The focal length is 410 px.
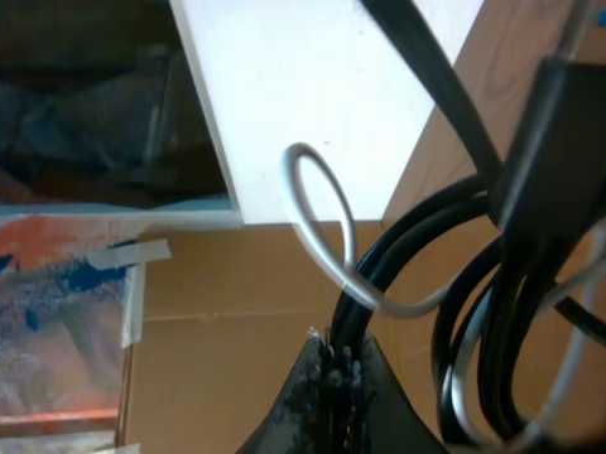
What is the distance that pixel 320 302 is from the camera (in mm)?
985

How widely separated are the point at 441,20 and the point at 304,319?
2.272 feet

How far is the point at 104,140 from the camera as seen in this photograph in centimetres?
111.5

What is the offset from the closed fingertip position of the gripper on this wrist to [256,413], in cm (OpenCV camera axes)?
(-10.4, 36.6, 79.4)

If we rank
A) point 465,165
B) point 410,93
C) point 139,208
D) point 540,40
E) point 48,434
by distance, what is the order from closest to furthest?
point 540,40
point 465,165
point 410,93
point 48,434
point 139,208

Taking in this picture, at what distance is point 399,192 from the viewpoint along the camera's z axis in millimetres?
848

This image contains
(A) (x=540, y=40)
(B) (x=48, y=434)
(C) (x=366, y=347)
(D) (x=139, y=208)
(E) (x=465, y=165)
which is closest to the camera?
(C) (x=366, y=347)

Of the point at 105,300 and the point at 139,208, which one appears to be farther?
the point at 139,208

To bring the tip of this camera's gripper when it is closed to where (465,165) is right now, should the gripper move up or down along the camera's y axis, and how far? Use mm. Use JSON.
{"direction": "up", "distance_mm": 115}

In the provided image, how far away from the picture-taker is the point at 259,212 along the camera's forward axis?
1006 millimetres

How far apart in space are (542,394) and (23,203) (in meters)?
1.15

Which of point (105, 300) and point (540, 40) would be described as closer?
point (540, 40)

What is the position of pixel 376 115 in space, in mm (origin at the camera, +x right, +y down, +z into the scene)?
(121, -182, 659)

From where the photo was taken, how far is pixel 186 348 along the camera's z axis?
37.17 inches

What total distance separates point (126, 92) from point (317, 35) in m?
0.84

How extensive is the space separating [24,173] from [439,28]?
1050 mm

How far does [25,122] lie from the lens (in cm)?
112.6

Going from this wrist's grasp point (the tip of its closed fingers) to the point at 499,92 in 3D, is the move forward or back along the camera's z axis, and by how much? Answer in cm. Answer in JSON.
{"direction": "forward", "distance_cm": 34.1}

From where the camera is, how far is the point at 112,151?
110.4 cm

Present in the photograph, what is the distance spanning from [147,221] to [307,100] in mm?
611

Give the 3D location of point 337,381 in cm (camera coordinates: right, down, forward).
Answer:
(0.6, 2.7, 7.1)

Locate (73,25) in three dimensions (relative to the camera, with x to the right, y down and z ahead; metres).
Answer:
(-0.678, -0.599, 1.256)

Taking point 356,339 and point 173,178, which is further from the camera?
point 173,178

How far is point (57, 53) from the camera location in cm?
121.3

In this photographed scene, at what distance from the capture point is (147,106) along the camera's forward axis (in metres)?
1.15

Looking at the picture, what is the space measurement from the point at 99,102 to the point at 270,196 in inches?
23.64

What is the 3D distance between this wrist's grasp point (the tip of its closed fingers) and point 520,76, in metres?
0.41
